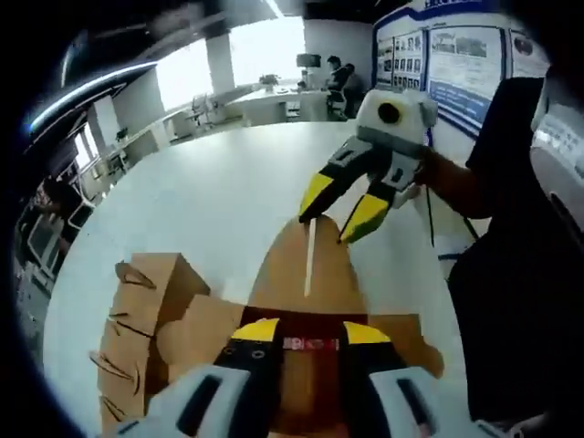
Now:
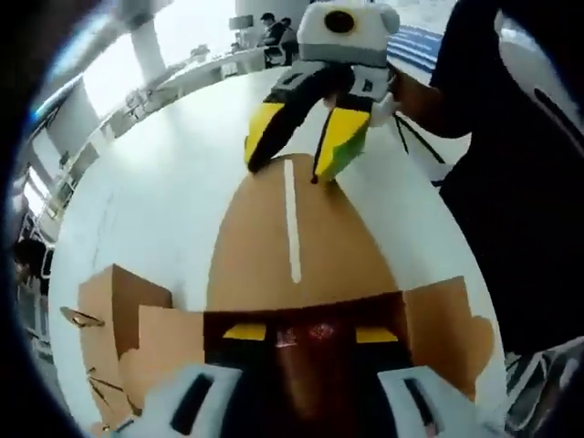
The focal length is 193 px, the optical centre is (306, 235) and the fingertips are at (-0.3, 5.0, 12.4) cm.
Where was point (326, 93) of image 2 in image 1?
[368, 171]
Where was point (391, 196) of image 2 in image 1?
[398, 263]
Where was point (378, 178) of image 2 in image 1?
[392, 247]
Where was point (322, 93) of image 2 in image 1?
[366, 170]
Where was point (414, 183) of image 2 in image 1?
[422, 256]
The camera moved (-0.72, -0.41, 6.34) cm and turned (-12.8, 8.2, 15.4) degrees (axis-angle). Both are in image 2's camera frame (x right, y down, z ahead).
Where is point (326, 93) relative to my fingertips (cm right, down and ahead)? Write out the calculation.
Match in image 1: (368, 171)
Lens distortion: too large to triangulate
Depth by eye ≈ 14.0 cm
Right of the camera ≈ 1.8 cm
Down from the camera ≈ -12.9 cm
From the fingertips = (right, down, depth) - fingertips = (1.8, -12.9, 14.0) - (-0.3, 5.0, 12.4) = (2.1, -17.9, 1.6) cm
Between the fingers? no
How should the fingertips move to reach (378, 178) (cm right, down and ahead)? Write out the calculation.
Match in image 1: (392, 247)
Lens distortion: small
Without the rotation = (392, 247) rotated by (12.8, -8.2, -15.4) degrees = (357, 185)
Parallax in x = 357 - 378 = -21 px
Pixels from centre = 357 - 306 = 51 px
Depth = (focal length · move right - pixels from centre · move ahead) / parallax = (193 · (-0.72) - 51 · 6.34) / (-21) = (-138.96 - 323.34) / (-21) = -462.3 / (-21) = 22.0 cm
Right of the camera ≈ 8.8 cm
Down from the camera ≈ -7.1 cm
From the fingertips = (right, down, depth) - fingertips = (8.8, -7.1, 22.0) - (-0.3, 5.0, 12.4) = (9.1, -12.1, 9.6) cm
Between the fingers? no
